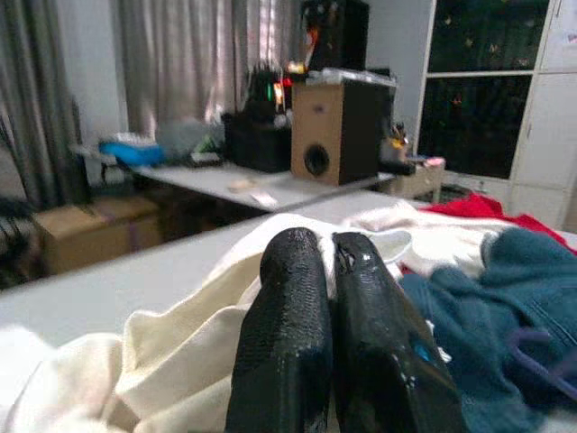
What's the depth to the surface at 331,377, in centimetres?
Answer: 6.6
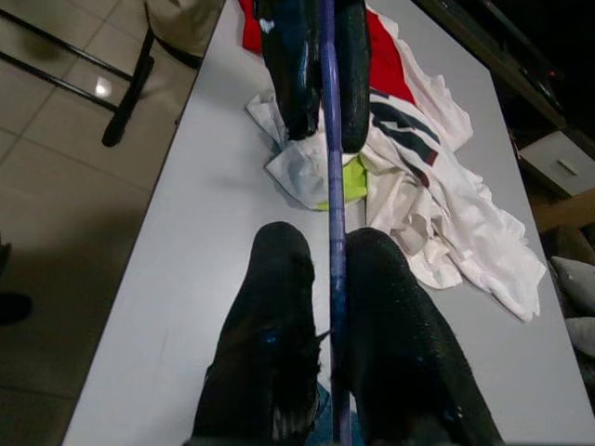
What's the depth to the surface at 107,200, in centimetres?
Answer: 94.3
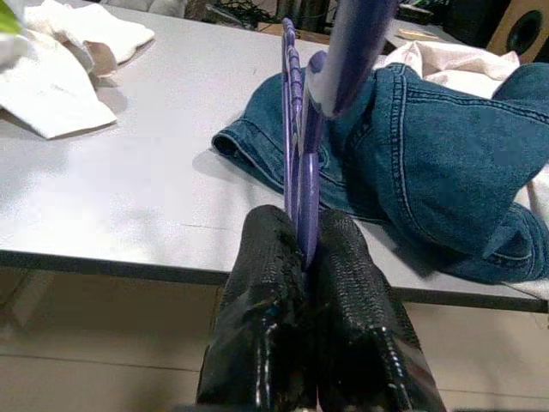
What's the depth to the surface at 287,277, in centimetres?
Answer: 6.2
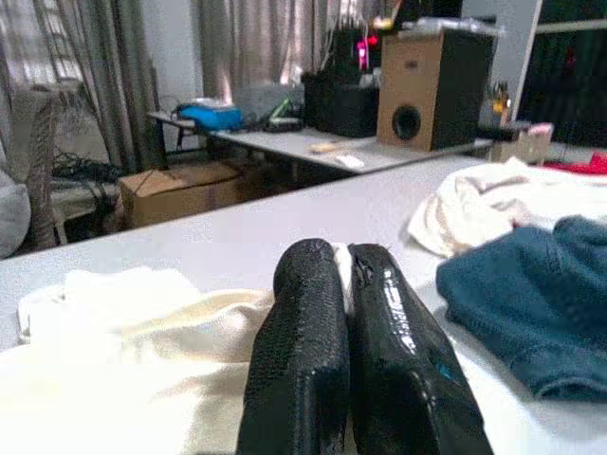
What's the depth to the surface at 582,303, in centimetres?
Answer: 33.0
